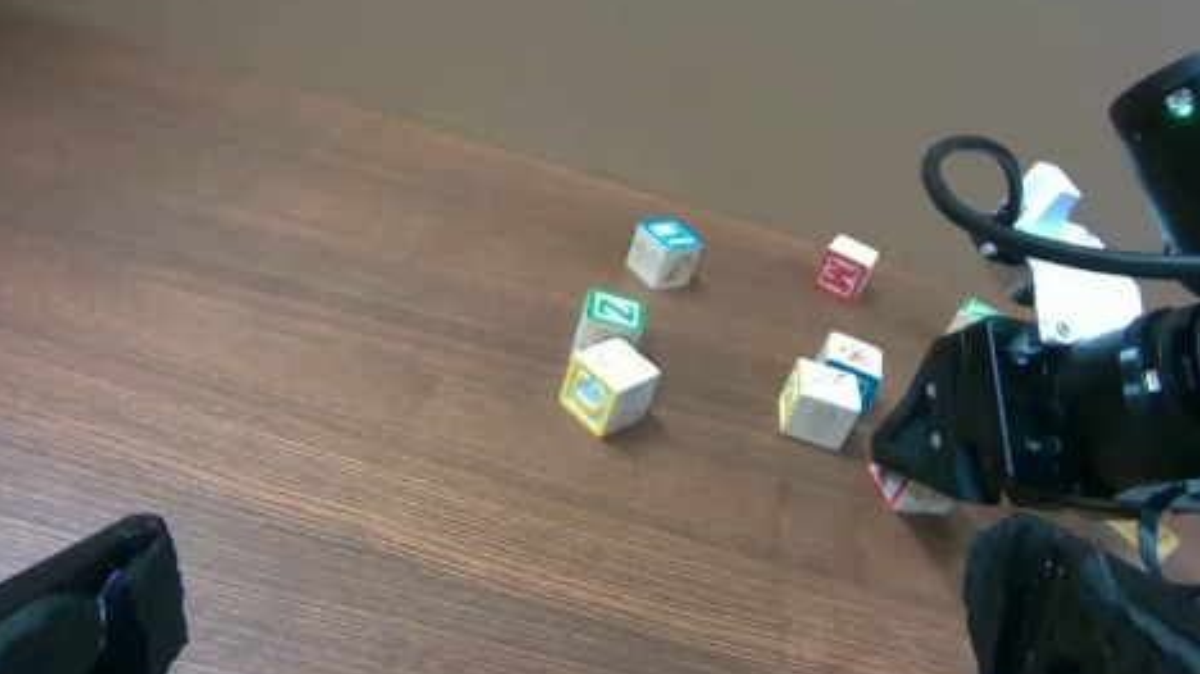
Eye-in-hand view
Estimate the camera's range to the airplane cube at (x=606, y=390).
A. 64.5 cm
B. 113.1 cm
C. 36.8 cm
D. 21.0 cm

C

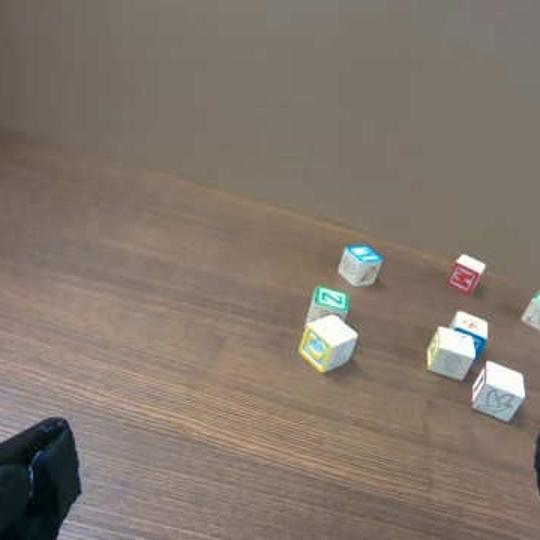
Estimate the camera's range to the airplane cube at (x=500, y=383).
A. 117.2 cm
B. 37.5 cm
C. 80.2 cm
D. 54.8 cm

B

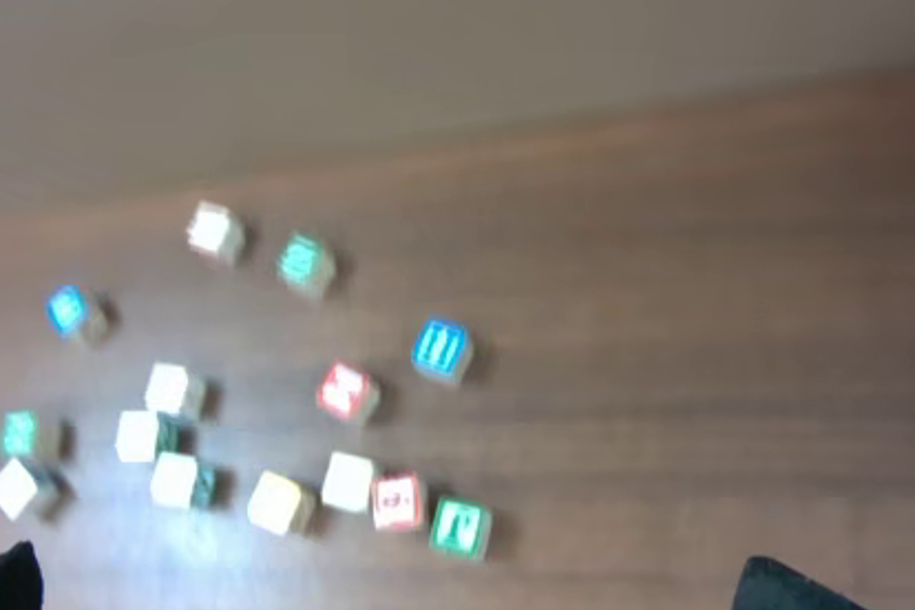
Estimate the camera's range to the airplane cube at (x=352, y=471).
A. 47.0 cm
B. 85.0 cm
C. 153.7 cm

A

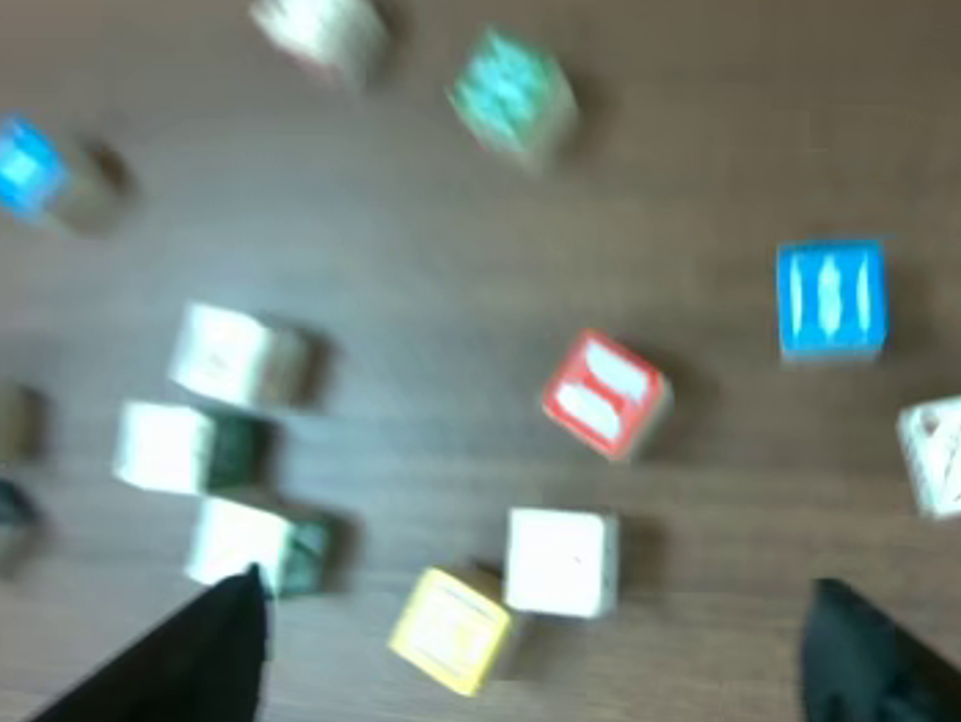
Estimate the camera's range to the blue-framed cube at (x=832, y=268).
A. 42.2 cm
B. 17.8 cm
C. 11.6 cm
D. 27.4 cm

D

